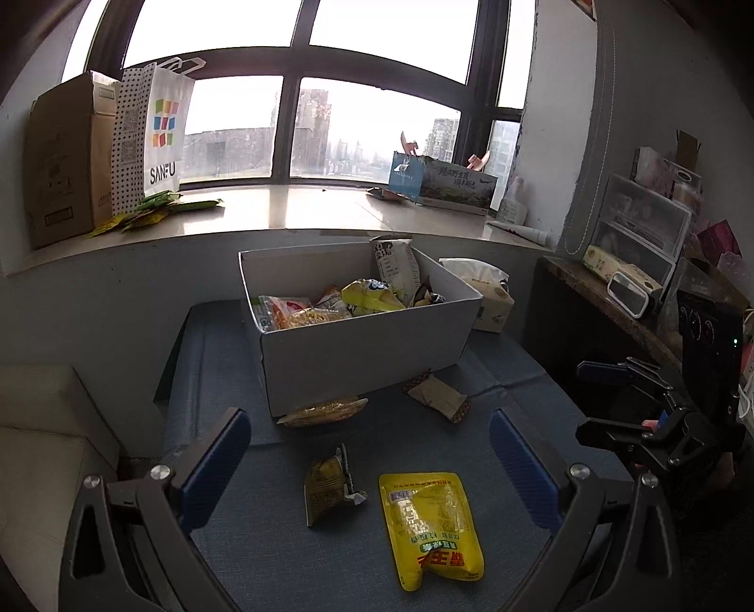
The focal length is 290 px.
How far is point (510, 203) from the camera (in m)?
0.809
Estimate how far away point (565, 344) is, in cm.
108.9
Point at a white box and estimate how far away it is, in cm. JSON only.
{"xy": [368, 351], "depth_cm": 31.7}
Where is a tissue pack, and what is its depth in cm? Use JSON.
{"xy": [495, 308], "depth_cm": 49.7}
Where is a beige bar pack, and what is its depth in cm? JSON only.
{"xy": [438, 398], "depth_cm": 35.2}
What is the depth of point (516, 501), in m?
0.250
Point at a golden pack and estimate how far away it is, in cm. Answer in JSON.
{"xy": [325, 412], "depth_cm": 26.0}
